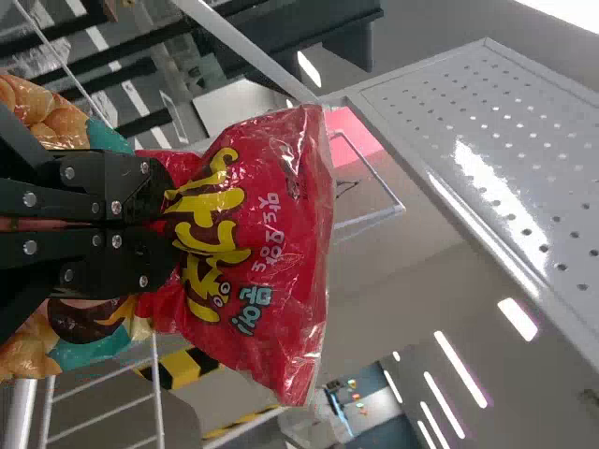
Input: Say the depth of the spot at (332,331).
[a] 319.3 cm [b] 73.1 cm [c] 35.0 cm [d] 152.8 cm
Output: d
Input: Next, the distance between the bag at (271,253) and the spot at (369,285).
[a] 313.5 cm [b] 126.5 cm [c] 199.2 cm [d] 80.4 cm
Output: b
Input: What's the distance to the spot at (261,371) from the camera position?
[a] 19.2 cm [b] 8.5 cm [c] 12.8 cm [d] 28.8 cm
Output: a
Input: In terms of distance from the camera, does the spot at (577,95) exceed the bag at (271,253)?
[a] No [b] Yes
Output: b
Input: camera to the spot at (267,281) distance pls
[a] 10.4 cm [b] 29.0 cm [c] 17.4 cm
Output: c
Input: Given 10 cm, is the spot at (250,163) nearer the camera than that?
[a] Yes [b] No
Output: b
